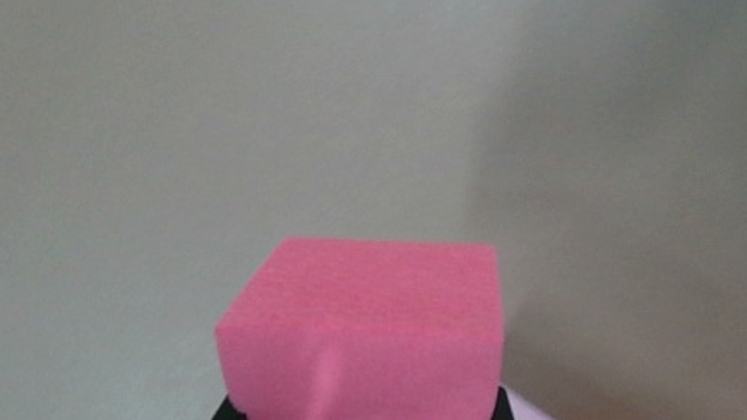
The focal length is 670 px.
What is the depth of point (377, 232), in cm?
34.1
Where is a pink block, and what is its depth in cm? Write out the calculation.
Pixel: (360, 348)
Opposite edges: (239, 406), (489, 416)
Size in the image = √((489 - 239)² + (416 - 406)²) = 250 px
Actual size ≈ 5.3 cm
Depth = focal length × actual size / size in the image = 670 × 5.3 / 250 = 14.2 cm
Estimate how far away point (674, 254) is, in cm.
33.3
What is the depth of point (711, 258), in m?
0.33
